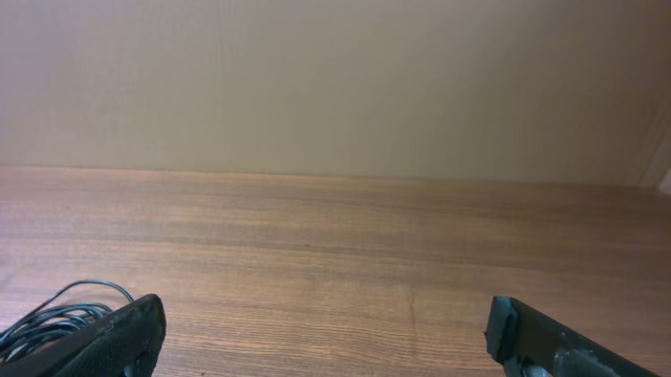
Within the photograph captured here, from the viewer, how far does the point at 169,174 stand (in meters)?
0.639

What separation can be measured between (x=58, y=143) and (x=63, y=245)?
325 millimetres

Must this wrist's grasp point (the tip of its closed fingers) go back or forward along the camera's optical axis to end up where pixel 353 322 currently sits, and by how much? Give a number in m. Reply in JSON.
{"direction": "forward", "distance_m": 0.232}

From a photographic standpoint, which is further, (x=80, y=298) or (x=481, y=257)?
(x=481, y=257)

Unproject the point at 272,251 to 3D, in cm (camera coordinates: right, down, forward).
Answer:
(-7.5, 8.0, 42.5)

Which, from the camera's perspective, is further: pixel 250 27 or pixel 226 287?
pixel 250 27

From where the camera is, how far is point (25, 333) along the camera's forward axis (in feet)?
0.946

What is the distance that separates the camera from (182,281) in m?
0.374

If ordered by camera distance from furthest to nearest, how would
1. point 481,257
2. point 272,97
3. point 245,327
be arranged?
1. point 272,97
2. point 481,257
3. point 245,327

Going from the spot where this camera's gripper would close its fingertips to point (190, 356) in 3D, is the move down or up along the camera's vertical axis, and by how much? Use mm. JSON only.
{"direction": "down", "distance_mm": 110}

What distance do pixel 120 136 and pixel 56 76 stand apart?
13.8cm

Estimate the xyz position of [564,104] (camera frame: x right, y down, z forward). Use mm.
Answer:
(385, -139, 558)

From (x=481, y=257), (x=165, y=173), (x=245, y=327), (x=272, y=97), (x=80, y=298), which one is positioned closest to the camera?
(x=245, y=327)

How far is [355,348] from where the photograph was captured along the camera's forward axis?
0.984 feet

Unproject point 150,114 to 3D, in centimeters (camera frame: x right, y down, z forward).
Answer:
(-32.8, -13.2, 60.9)

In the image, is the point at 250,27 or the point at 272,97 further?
the point at 272,97

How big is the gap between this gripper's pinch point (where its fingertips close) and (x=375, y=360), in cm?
22.7

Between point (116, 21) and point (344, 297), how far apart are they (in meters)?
0.558

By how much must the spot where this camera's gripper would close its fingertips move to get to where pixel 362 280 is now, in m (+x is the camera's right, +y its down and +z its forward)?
(0.034, 0.069, 0.286)

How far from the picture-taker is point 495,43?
0.523m

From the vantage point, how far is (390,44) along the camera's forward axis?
0.533 m

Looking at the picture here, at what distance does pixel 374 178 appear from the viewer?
629 mm

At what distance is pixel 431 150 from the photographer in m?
0.608

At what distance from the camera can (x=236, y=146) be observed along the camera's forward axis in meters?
0.626

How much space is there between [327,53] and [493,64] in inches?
10.40

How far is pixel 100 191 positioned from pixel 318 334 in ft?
1.574

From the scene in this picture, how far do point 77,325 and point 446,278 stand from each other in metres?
0.369
